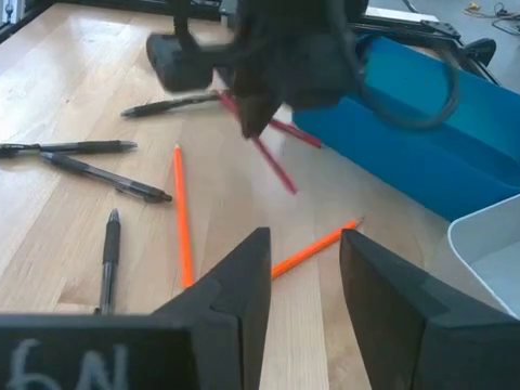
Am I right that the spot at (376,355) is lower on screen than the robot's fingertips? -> yes
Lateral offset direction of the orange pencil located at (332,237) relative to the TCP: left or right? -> right
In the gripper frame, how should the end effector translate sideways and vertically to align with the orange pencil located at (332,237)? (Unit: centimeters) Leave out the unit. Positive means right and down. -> 4.6, 8.9
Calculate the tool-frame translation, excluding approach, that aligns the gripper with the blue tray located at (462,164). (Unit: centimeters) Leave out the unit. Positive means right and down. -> 15.6, 2.6
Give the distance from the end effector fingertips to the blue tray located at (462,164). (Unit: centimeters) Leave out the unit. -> 25.1
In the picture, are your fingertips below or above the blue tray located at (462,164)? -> below
